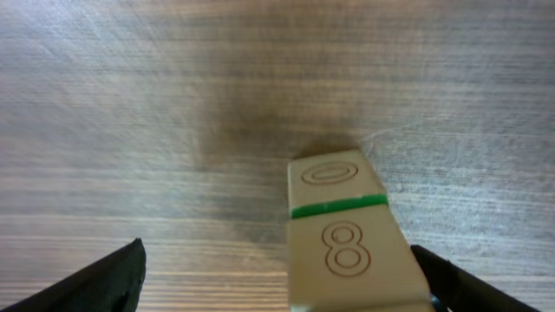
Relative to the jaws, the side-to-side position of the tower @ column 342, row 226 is 2.0 centimetres right.
